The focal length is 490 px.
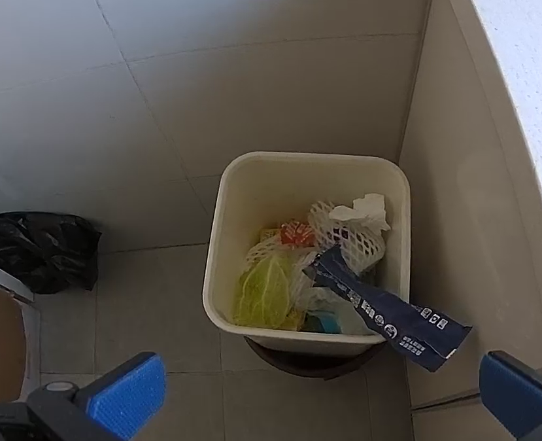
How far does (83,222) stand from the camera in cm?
90.5

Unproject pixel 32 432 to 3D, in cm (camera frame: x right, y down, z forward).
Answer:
(-4.9, 4.1, 8.3)

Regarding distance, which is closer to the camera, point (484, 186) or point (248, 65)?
point (484, 186)

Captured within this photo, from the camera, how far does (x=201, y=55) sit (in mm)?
534

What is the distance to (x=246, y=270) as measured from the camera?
0.63 meters

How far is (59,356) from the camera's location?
95.7cm

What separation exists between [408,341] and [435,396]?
215 mm

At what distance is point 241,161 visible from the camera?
0.57m

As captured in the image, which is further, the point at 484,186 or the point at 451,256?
the point at 451,256

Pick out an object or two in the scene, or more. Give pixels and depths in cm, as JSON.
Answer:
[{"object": "black plastic bag", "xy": [31, 250], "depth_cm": 88.4}, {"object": "cream trash bin", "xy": [306, 177], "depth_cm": 59.8}, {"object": "dark blue wrapper", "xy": [391, 316], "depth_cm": 45.0}]

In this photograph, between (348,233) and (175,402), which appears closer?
(348,233)

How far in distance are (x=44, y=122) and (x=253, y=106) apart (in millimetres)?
288

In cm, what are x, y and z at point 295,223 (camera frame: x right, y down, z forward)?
(3.4, 0.4, 67.3)

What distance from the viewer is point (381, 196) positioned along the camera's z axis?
585mm

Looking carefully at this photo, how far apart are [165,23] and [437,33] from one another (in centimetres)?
28.0

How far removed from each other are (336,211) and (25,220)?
60.8cm

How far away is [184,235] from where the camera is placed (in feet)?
3.19

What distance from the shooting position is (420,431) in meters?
0.71
